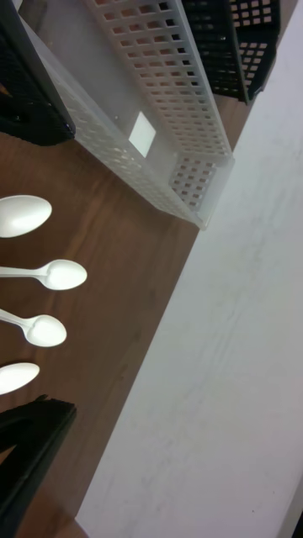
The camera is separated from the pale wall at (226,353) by 558 mm.
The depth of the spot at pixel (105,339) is 464 mm.
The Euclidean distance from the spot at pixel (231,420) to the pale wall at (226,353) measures 126 mm.
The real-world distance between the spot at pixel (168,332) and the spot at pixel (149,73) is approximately 486 mm.
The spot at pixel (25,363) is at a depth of 323 mm.
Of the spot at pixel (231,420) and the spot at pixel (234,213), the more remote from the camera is the spot at pixel (234,213).
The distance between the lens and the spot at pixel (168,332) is 620 mm.
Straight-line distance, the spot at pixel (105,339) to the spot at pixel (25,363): 158 mm.
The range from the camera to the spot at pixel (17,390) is 337 mm.
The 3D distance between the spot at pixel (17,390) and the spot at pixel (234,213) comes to 521 mm.
